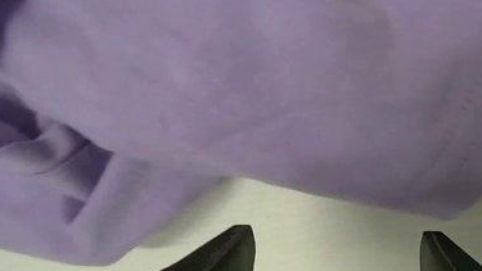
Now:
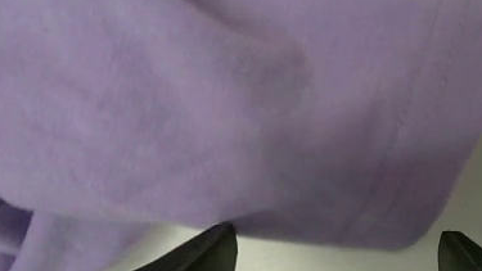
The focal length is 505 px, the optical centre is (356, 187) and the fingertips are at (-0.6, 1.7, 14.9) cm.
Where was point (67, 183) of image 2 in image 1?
[155, 126]
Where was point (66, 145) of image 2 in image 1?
[160, 90]
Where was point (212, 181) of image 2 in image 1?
[290, 134]
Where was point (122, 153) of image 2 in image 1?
[211, 101]
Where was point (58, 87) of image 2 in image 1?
[162, 36]
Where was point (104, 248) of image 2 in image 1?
[168, 201]
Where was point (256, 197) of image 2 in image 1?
[329, 152]
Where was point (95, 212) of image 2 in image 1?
[174, 159]
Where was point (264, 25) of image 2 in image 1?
out of view
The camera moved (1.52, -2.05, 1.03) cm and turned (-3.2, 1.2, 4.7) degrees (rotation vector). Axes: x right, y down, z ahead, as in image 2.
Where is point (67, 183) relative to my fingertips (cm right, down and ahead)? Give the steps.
In image 1: (155, 126)
Lens distortion: small
Without the rotation = (155, 126) rotated by (3.2, -1.2, -4.7) degrees = (136, 114)
Parallax in x = 136 − 67 = 69 px
Pixels from centre = 136 − 356 = -220 px
Depth = (focal length × move right − pixels from centre × move ahead) / parallax = (505 × 1.52 − (-220) × 1.03) / 69 = (767.6 − (-226.6)) / 69 = 994.2 / 69 = 14.4 cm
Right of the camera = (x − centre x) × depth / focal length = (67 − 356) × 14.4 / 505 = -8.2 cm
Down from the camera = (y − centre y) × depth / focal length = (183 − 187) × 14.4 / 505 = -0.1 cm
From the fingertips = (right, down, depth) − fingertips = (-8.2, -0.1, 14.4) − (-0.6, 1.7, 14.9) = (-7.6, -1.8, -0.5) cm
If I closed now, would that point be between the fingertips? no
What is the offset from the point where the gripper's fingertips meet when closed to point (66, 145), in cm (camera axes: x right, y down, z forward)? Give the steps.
In image 1: (160, 90)
Lens distortion: small
Without the rotation = (160, 90) rotated by (3.2, -1.2, -4.7) degrees = (137, 77)
Parallax in x = 137 − 66 = 71 px
Pixels from centre = 137 − 356 = -219 px
Depth = (focal length × move right − pixels from centre × move ahead) / parallax = (505 × 1.52 − (-219) × 1.03) / 71 = (767.6 − (-225.57)) / 71 = 993.17 / 71 = 14.0 cm
Right of the camera = (x − centre x) × depth / focal length = (66 − 356) × 14.0 / 505 = -8.0 cm
Down from the camera = (y − centre y) × depth / focal length = (145 − 187) × 14.0 / 505 = -1.2 cm
From the fingertips = (right, down, depth) − fingertips = (-8.0, -1.2, 14.0) − (-0.6, 1.7, 14.9) = (-7.4, -2.9, -0.9) cm
If I closed now, would that point be between the fingertips? no
